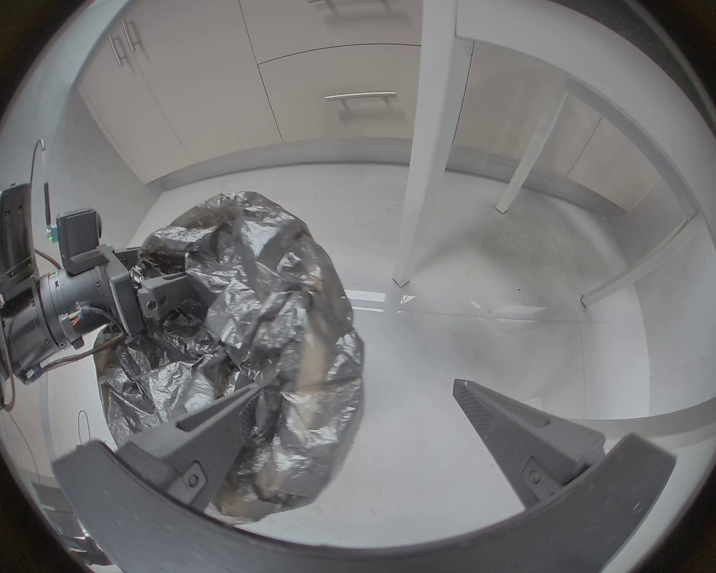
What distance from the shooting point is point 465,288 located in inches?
14.07

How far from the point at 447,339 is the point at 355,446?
239 mm

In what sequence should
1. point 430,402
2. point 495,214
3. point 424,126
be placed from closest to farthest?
point 424,126, point 430,402, point 495,214

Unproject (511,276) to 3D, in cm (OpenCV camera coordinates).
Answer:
(33.8, -2.1, 35.8)

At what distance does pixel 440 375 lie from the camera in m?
0.297

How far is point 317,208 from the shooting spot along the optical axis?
0.475m

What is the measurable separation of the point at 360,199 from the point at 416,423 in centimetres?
50.0

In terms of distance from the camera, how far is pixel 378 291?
1.211ft

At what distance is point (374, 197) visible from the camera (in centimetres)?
47.6

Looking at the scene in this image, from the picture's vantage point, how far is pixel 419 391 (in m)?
0.289

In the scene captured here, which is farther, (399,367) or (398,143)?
(398,143)

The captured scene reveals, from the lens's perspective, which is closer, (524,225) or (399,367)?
(399,367)

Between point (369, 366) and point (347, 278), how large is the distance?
0.171m

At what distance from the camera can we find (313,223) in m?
0.454

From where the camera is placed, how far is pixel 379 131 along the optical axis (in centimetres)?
40.3

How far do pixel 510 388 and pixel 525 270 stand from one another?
264mm

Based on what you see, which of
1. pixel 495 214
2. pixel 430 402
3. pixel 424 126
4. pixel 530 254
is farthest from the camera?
pixel 495 214

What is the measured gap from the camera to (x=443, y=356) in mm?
309

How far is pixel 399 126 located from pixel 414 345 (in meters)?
0.495

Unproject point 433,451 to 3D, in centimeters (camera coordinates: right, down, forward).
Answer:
(12.1, 26.6, 24.3)

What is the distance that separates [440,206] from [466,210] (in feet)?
0.229

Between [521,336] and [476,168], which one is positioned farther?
[476,168]

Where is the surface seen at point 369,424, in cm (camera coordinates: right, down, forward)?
(1.8, 22.2, 27.2)
